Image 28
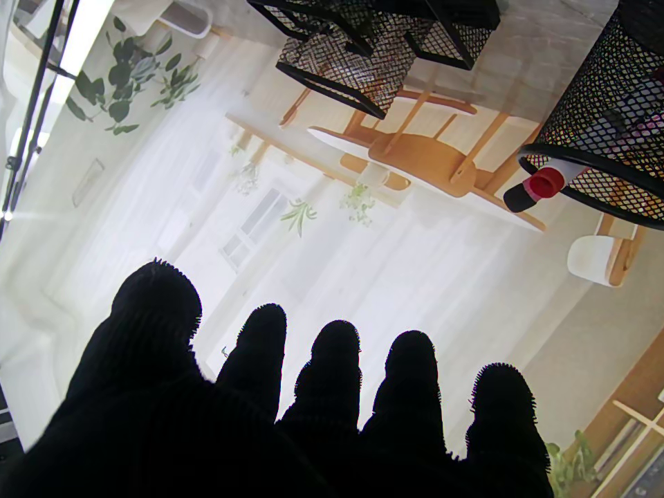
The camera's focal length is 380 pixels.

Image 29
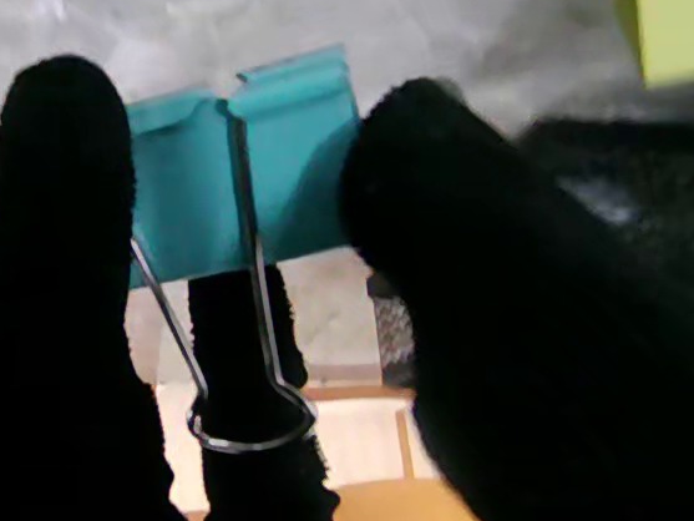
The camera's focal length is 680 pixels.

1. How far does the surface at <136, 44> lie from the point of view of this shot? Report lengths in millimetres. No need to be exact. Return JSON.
{"answer_mm": 118}
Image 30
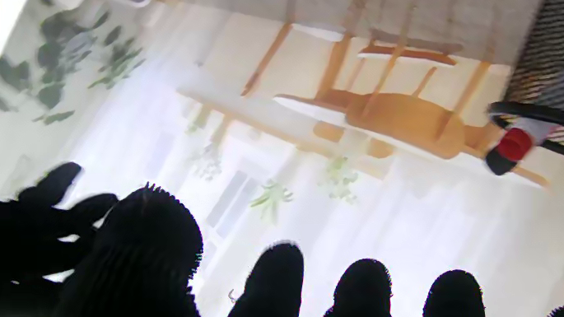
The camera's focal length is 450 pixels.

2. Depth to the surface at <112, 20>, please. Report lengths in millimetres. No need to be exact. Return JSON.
{"answer_mm": 1078}
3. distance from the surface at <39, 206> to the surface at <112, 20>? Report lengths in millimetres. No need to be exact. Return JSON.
{"answer_mm": 875}
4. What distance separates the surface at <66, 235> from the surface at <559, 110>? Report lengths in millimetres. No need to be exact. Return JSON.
{"answer_mm": 285}
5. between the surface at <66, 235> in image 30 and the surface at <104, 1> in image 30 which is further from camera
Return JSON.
{"answer": "surface at <104, 1> in image 30"}
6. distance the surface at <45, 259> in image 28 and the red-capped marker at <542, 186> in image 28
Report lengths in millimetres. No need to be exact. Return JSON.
{"answer_mm": 1219}
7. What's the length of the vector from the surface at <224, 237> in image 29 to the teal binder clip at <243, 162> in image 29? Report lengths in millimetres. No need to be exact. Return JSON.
{"answer_mm": 13}
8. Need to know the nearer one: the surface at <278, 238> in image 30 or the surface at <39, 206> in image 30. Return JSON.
{"answer": "surface at <39, 206> in image 30"}
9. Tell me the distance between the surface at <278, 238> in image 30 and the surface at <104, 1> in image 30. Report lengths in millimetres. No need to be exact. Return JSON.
{"answer_mm": 801}
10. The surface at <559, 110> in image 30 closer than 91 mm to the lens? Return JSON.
{"answer": false}
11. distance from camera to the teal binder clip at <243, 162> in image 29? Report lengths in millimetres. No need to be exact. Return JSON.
{"answer_mm": 107}
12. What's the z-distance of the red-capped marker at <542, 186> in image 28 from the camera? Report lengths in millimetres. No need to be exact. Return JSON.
{"answer_mm": 189}
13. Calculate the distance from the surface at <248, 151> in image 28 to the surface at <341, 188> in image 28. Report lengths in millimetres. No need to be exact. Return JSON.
{"answer_mm": 276}
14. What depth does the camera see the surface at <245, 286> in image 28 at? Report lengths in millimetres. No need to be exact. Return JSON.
{"answer_mm": 606}
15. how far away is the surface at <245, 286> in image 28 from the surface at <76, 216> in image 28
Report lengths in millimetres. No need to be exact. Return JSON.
{"answer_mm": 691}
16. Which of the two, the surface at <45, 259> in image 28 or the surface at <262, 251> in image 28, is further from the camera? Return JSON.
{"answer": "surface at <45, 259> in image 28"}
